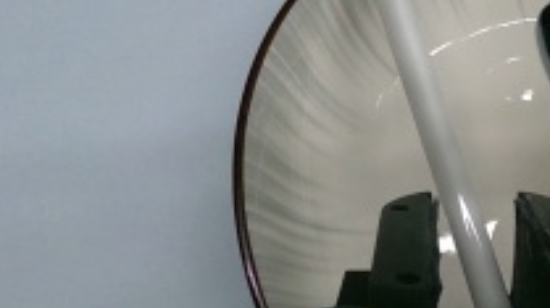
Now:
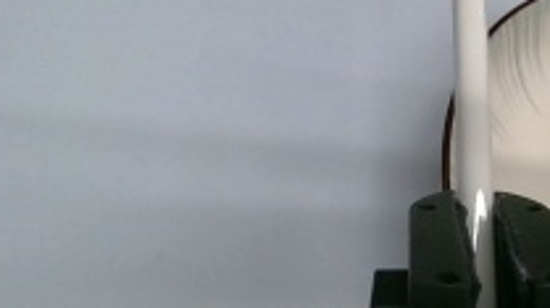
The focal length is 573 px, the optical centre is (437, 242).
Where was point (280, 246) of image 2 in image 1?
out of view
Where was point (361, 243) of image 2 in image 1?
[193, 302]
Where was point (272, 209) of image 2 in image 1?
[67, 286]
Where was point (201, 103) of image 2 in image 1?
out of view
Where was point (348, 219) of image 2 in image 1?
[172, 275]
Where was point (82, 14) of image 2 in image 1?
out of view
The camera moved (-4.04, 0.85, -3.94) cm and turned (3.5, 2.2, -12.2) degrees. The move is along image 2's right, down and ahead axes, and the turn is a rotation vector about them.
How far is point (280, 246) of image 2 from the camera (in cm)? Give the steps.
Same point in image 1: out of view, so can't triangulate
Depth by eye ≈ 15.6 cm
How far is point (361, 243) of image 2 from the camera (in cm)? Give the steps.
Same point in image 1: (193, 302)
Lens distortion: small
With the camera's turn undone = (193, 302) rotated by (-3.5, -2.2, 12.2) degrees = (154, 282)
Disparity in x = 154 − 361 = -207 px
Pixels from centre = 154 − 437 = -283 px
Depth = (focal length × move right − pixels from centre × move ahead) ÷ disparity = (573 × (-4.04) − (-283) × (-3.94)) ÷ (-207) = (-2314.92 − 1115.02) ÷ (-207) = -3429.94 ÷ (-207) = 16.6 cm
